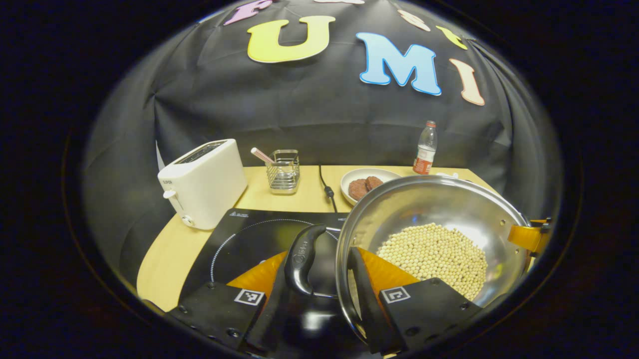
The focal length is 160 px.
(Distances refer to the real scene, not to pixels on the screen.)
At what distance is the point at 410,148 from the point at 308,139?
415mm

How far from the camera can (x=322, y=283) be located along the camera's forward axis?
16.4 centimetres

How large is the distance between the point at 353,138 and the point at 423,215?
1.396ft

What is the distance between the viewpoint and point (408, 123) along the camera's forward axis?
1.670ft

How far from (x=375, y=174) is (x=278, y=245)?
39.7cm

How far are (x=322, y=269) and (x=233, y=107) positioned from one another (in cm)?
62.2

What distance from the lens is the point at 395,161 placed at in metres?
0.607

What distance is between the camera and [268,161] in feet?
1.322

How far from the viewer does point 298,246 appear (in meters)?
0.128

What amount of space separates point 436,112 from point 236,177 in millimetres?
782

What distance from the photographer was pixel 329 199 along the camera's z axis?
1.388ft

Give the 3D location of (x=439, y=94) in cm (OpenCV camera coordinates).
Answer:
(49.7, -41.3, 42.5)

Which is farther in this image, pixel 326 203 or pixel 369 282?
pixel 326 203

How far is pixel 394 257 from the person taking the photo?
0.174 meters

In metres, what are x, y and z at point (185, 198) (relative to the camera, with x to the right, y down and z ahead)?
(-0.276, 0.038, 0.241)

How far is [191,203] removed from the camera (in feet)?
0.824

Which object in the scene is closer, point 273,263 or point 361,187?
point 273,263

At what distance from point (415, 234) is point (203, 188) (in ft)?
1.334

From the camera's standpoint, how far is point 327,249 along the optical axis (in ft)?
0.710

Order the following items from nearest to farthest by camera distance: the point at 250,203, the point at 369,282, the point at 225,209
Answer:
1. the point at 369,282
2. the point at 225,209
3. the point at 250,203

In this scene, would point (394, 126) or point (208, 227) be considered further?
point (394, 126)

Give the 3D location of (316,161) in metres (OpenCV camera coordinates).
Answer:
(-0.015, -0.091, 0.610)

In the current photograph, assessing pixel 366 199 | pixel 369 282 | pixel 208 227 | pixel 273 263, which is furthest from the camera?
pixel 208 227
